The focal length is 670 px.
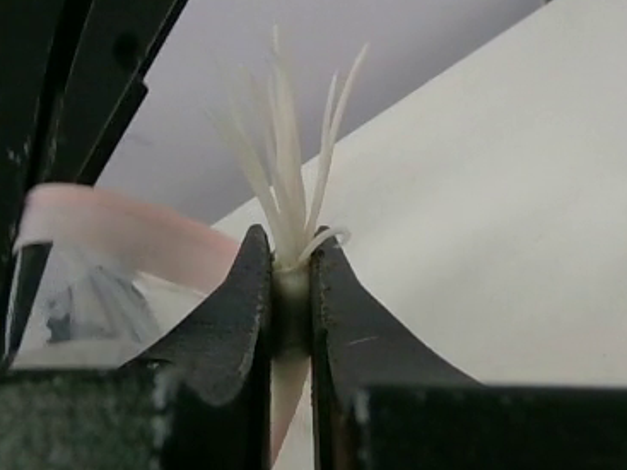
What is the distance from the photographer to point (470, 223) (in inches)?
24.78

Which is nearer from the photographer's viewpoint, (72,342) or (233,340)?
(233,340)

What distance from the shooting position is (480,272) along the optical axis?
1.891 ft

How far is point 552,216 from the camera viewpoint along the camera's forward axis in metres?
0.592

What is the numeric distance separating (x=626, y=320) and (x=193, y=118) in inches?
20.31

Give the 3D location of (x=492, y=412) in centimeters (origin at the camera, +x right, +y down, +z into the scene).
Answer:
(1.0, 1.0, 3.6)

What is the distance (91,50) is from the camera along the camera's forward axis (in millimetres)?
161

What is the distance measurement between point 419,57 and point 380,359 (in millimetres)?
865

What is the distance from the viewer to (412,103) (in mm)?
842

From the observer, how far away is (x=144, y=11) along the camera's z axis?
168mm

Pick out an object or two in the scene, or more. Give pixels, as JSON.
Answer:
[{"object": "green onion", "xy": [292, 142]}]

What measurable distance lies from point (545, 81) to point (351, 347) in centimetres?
75.0

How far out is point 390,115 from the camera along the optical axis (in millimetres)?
840

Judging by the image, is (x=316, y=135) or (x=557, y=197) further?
(x=316, y=135)

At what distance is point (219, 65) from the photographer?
30.54 inches

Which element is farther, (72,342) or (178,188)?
(178,188)

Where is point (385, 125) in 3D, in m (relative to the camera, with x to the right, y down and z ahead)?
(0.088, -0.135, 0.822)

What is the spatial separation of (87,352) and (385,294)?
469mm
